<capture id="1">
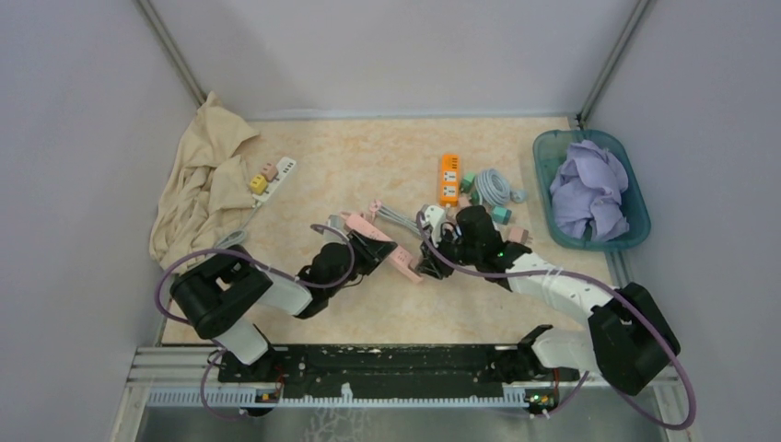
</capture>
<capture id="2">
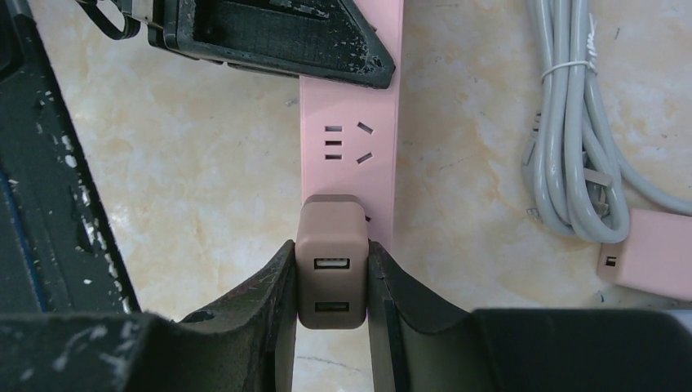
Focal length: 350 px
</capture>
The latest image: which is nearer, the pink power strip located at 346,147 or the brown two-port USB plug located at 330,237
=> Looking at the pink power strip located at 346,147 and the brown two-port USB plug located at 330,237, what sits nearer the lens is the brown two-port USB plug.
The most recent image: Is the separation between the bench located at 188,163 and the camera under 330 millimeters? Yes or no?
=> Yes
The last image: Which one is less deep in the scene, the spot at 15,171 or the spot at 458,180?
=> Of the spot at 15,171 and the spot at 458,180, the lower depth value goes to the spot at 458,180.
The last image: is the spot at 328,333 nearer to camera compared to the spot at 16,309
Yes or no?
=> Yes
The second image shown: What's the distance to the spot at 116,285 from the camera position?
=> The spot at 116,285 sits 254 millimeters from the camera.
